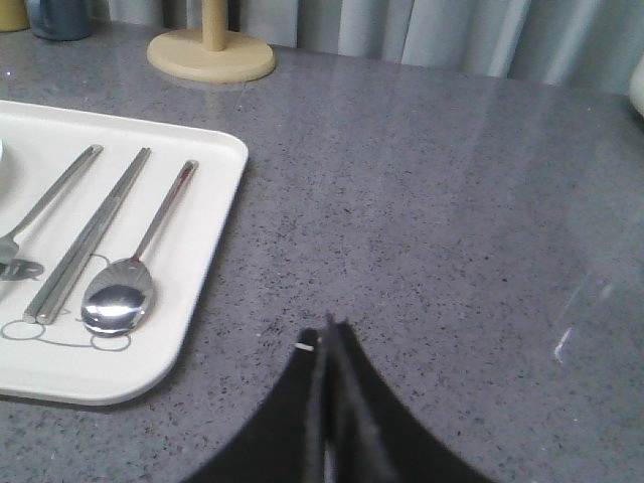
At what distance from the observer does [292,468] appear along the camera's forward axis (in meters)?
0.064

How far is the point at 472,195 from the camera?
429 millimetres

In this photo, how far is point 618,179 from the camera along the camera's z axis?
485mm

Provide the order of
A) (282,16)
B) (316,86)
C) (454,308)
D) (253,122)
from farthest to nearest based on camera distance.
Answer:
1. (282,16)
2. (316,86)
3. (253,122)
4. (454,308)

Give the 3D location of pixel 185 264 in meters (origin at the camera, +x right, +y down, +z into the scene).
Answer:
(-0.086, 0.022, 0.320)

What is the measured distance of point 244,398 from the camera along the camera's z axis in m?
0.251

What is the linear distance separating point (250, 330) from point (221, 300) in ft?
0.095

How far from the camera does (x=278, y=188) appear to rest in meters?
0.401

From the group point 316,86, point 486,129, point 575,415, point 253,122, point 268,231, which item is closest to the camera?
point 575,415

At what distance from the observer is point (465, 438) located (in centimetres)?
24.9

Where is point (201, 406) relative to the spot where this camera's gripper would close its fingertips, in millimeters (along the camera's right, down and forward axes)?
(-61, 55, 128)

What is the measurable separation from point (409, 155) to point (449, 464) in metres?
0.426

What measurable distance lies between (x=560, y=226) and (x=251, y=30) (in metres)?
0.467

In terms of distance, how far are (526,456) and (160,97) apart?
1.445 ft

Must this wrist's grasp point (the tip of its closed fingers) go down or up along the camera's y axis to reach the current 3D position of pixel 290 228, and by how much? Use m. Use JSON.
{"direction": "up", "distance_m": 0.033}

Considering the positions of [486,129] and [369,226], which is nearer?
[369,226]

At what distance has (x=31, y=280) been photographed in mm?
295

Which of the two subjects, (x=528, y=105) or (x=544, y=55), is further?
(x=544, y=55)

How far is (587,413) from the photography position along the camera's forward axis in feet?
0.885

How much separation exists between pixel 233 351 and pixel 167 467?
0.067 m

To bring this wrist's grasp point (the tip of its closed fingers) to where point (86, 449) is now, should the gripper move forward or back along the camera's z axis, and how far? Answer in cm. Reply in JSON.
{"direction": "forward", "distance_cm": 10.6}

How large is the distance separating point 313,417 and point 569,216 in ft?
1.334

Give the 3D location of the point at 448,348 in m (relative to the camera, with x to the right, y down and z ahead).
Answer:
(0.076, 0.070, 0.293)

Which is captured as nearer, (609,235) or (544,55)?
(609,235)

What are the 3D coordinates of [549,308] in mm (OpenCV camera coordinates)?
(153, 52, 331)

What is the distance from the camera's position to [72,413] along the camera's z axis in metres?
0.235

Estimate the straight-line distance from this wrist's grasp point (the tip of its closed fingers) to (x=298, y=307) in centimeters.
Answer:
18.8
